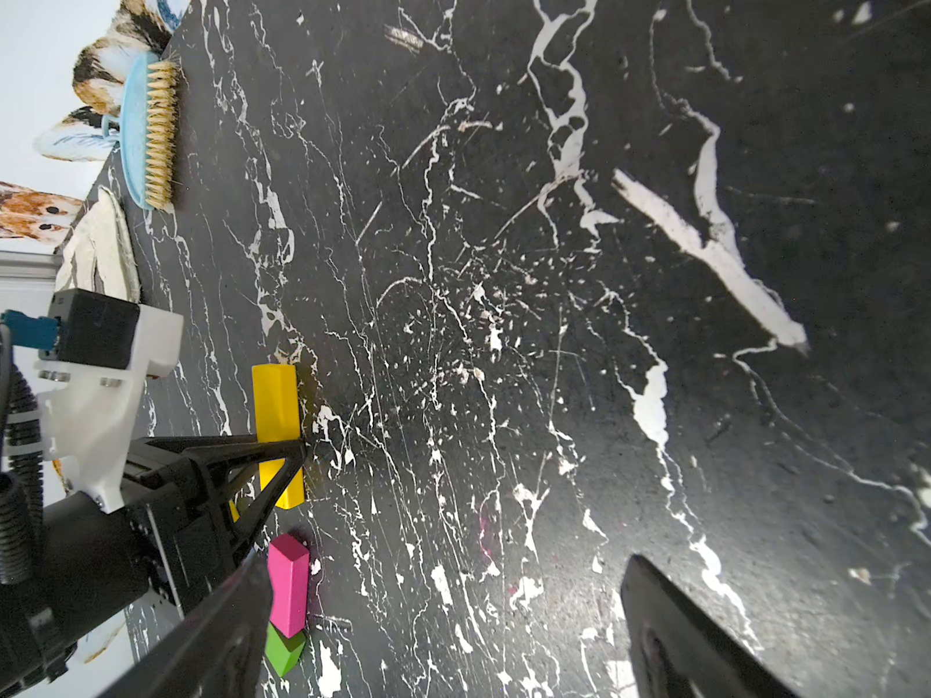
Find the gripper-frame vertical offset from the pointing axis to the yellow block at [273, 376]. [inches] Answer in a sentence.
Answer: It's 1.5 inches down in the gripper's frame.
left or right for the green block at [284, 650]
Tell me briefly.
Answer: Left, I think.
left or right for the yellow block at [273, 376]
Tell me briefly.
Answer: Left, I think.
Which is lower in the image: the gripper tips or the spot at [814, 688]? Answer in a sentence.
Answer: The spot at [814, 688] is lower in the image.
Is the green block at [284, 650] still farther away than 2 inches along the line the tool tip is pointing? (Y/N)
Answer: Y
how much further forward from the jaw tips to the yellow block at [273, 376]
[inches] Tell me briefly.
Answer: About 6.3 inches, forward only.
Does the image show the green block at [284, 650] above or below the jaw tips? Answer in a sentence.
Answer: In the image, the green block at [284, 650] is below the jaw tips.
